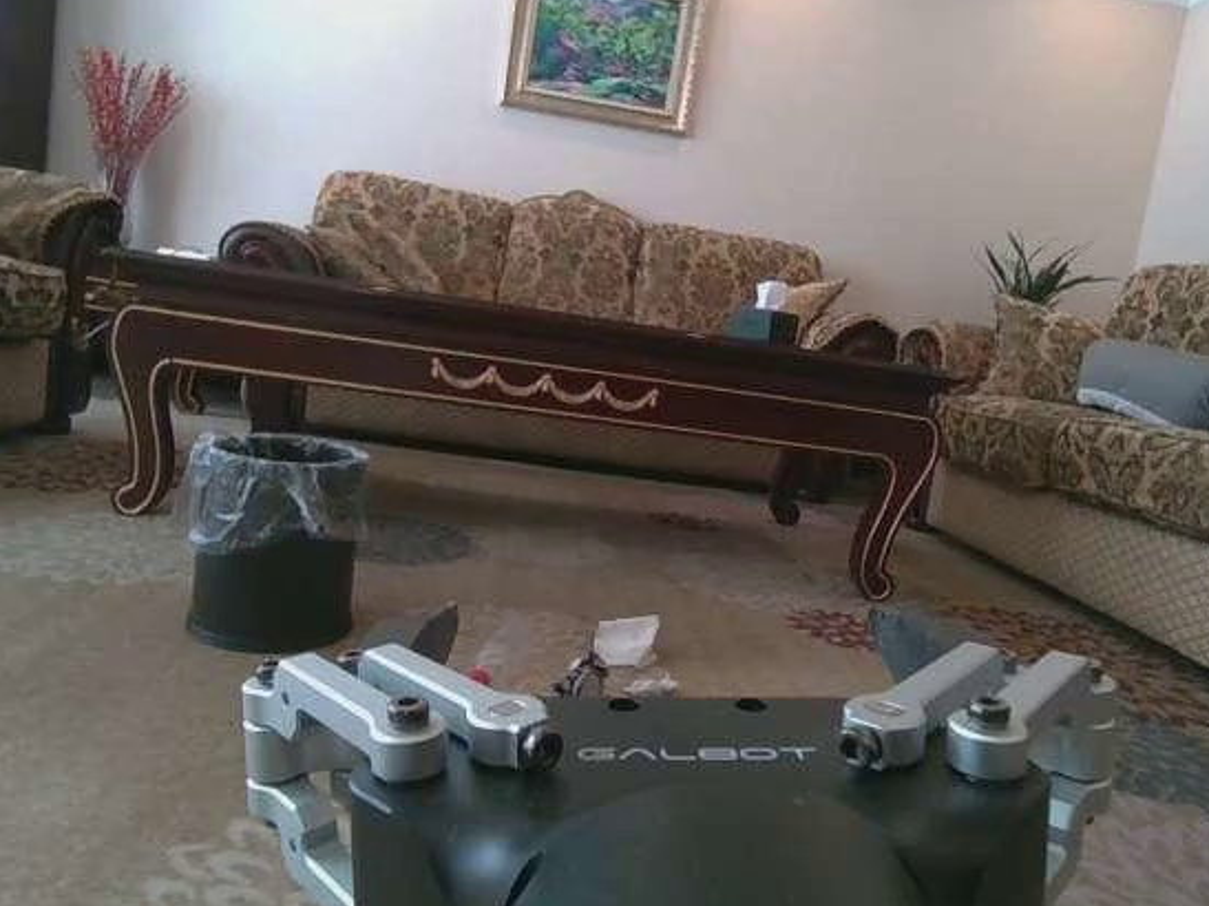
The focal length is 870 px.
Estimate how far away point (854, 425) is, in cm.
180.2
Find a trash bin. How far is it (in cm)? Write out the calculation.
Location: (272, 504)
Opposite edges: (188, 538), (354, 549)
Apparent size = sqrt((354 - 188)**2 + (549 - 538)**2) = 166 px
True size ~ 21.5 cm
Depth = focal length * true size / apparent size = 870 * 21.5 / 166 = 112.7 cm
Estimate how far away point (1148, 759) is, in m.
1.221
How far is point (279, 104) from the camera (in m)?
3.555
